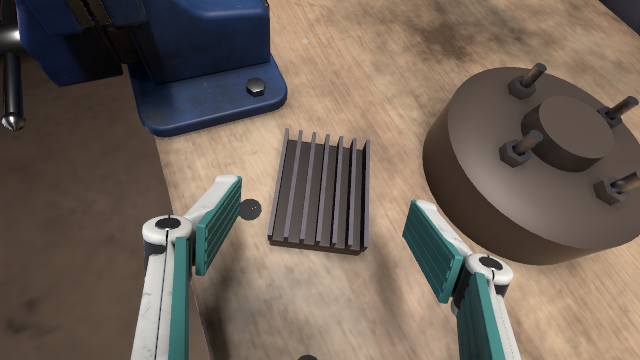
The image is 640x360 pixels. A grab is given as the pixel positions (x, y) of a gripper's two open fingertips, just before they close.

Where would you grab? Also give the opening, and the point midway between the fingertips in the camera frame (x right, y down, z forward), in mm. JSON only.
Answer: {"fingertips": [[264, 187], [374, 202]], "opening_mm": 90, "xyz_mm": [0, 12, 259]}

